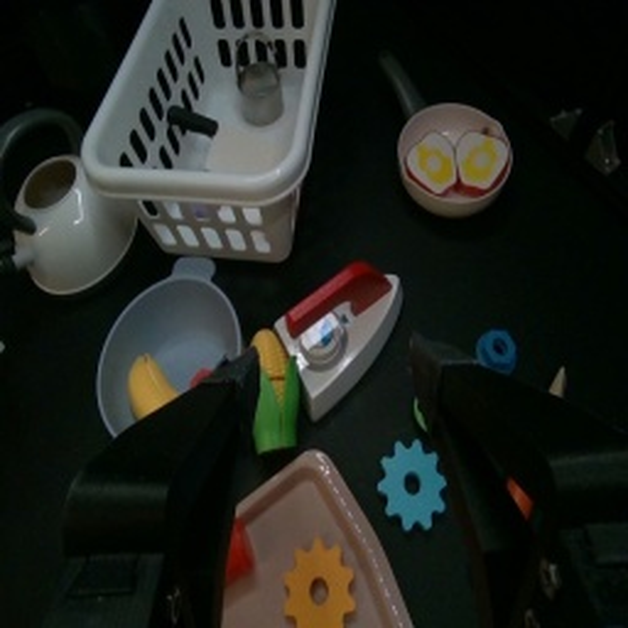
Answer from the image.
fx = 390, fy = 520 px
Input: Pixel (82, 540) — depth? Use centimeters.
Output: 6.9 centimeters.
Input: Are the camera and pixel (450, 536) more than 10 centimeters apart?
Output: Yes.
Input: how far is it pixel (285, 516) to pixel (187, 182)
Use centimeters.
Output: 20.9 centimeters.
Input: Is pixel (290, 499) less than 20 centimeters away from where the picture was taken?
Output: No.
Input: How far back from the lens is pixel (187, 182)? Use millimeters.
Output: 303 millimeters.
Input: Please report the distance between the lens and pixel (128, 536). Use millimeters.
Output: 69 millimeters.
